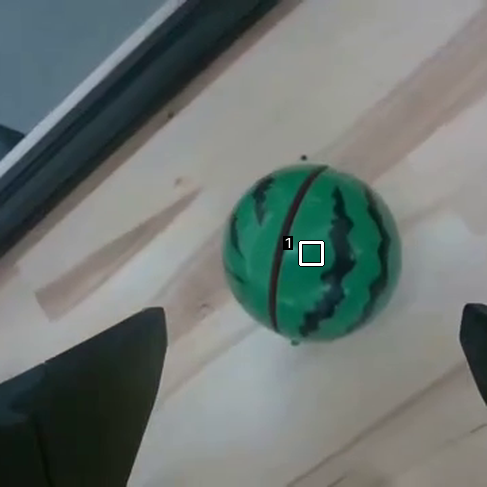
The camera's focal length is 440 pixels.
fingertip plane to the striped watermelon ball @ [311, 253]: 27 millimetres.
